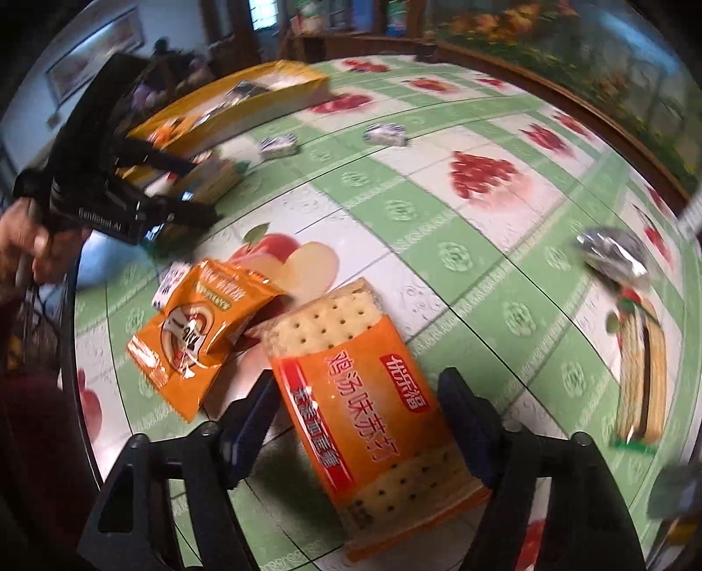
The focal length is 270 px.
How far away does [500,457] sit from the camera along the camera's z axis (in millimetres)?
61

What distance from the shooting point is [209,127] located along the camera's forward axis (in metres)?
0.221

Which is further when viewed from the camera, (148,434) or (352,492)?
(148,434)

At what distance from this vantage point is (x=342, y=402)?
0.321ft

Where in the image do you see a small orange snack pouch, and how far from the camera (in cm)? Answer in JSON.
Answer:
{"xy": [197, 325], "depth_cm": 12.2}

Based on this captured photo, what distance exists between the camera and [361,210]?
0.174 metres

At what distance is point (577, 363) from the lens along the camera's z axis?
0.118 m

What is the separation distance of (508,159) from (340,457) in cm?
28.2

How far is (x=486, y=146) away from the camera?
0.221 m

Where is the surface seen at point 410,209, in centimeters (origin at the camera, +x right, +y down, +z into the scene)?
(3.6, -6.3, 17.3)

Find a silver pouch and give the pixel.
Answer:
(612,254)

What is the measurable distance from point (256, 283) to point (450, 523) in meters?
0.153

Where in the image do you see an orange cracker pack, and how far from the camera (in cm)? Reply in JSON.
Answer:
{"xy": [372, 412], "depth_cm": 9.6}

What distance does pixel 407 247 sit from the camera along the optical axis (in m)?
0.158

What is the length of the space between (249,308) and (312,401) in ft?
0.176

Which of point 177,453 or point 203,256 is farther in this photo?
point 203,256

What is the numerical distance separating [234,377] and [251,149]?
0.226 metres

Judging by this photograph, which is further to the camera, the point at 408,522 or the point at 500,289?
the point at 500,289

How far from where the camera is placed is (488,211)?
173 mm

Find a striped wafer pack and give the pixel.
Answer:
(638, 377)

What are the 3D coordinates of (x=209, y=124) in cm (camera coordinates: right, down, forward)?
(-16.5, -19.7, 21.7)
